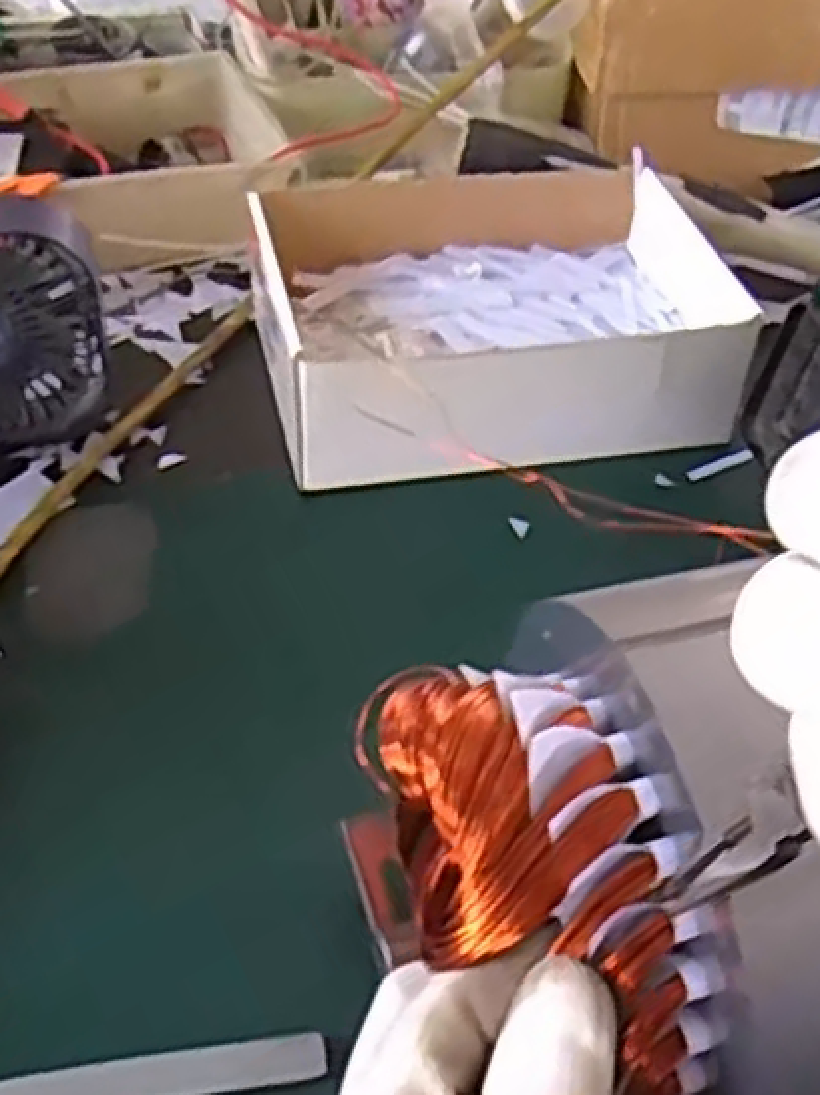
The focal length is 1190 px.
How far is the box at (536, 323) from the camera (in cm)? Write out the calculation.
Edges: (261, 348), (751, 291)
Physical size ≈ 27.0 cm
Size in pixels = √((751 - 261)² + (348 - 291)²) = 493 px
Depth = focal length · physical size / size in pixels = 1190 · 27.0 / 493 = 65.2 cm
